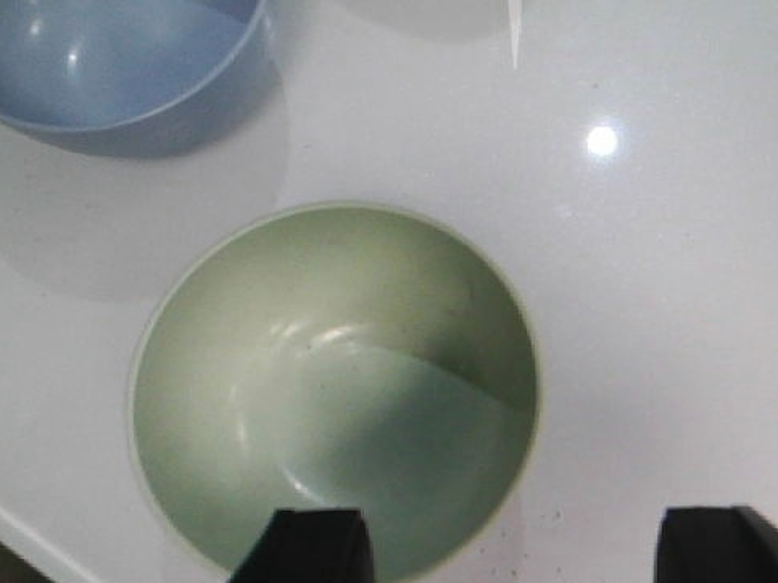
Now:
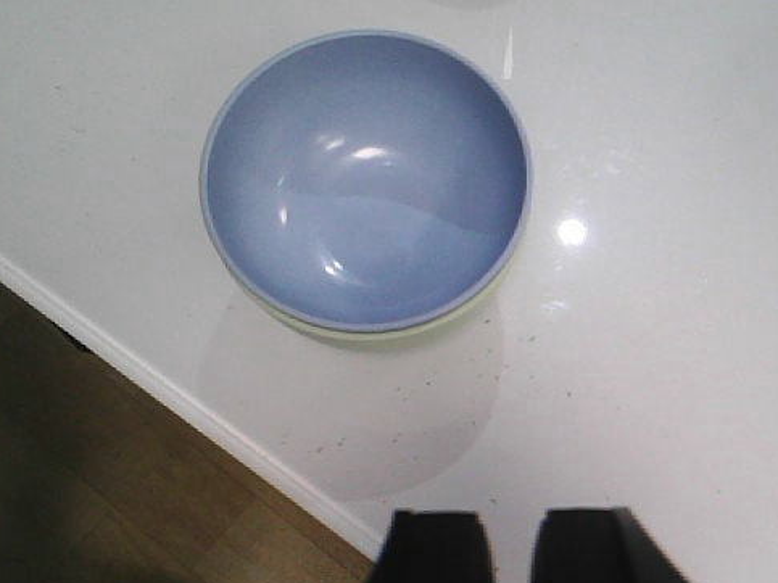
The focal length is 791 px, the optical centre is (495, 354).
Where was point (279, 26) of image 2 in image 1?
hidden
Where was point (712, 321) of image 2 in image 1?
out of view
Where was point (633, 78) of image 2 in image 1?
[673, 133]
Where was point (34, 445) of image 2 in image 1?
hidden
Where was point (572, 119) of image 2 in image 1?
[595, 200]
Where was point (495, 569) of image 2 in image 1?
out of view
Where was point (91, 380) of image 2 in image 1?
hidden
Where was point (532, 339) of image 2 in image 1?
[556, 520]
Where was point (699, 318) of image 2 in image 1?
[772, 478]
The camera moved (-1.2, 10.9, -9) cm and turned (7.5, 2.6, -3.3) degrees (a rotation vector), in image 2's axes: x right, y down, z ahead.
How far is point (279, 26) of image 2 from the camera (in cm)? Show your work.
Same point in image 1: hidden, so can't triangulate
Depth ≈ 45.0 cm
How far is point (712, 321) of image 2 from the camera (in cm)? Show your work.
Same point in image 1: out of view, so can't triangulate
Depth ≈ 38.5 cm
